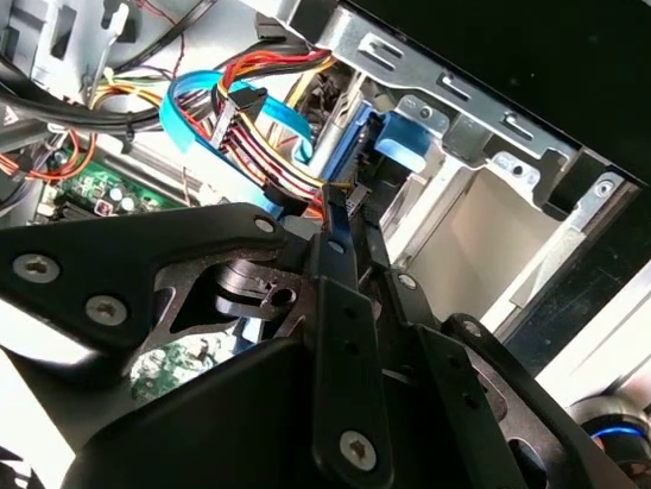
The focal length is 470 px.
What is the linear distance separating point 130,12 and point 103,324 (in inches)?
11.17

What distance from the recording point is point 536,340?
0.165m

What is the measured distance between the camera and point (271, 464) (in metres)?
0.065

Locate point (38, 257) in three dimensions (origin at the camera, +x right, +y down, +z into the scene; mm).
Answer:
(-45, 2, 72)

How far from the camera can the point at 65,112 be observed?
0.235 m

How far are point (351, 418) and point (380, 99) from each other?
11.5 centimetres

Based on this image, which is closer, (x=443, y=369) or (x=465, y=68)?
(x=443, y=369)

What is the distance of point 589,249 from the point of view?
0.152 m

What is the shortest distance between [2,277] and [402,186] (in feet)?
0.424

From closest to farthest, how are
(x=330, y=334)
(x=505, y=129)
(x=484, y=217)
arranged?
(x=330, y=334)
(x=505, y=129)
(x=484, y=217)

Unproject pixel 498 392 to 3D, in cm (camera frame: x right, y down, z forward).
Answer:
(3.9, 3.3, 10.7)

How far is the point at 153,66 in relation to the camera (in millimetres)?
297

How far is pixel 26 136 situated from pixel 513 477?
297 mm

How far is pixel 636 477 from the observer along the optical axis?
359 millimetres

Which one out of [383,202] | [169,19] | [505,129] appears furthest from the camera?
[169,19]

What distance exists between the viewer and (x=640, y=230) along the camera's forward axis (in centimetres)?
14.8

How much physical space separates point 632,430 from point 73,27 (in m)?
0.474

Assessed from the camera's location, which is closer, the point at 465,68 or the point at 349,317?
the point at 349,317

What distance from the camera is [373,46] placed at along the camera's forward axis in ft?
0.444

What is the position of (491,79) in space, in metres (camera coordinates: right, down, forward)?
(0.046, -0.046, 0.132)

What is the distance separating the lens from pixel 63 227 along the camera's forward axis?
79 millimetres

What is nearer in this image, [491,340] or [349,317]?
[349,317]
